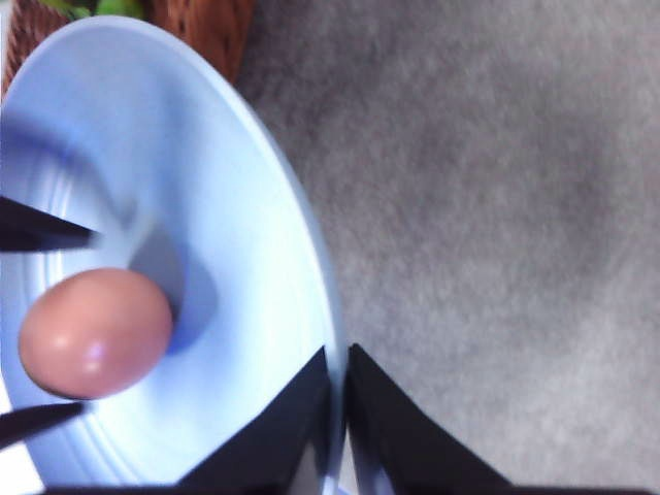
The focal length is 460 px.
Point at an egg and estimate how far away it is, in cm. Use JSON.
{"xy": [97, 330], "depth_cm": 15.5}
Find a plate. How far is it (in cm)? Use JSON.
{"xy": [129, 141], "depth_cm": 17.0}
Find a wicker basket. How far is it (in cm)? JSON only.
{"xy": [213, 26], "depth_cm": 23.5}
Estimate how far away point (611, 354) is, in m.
0.177
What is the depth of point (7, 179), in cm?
18.7
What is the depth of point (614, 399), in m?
0.177
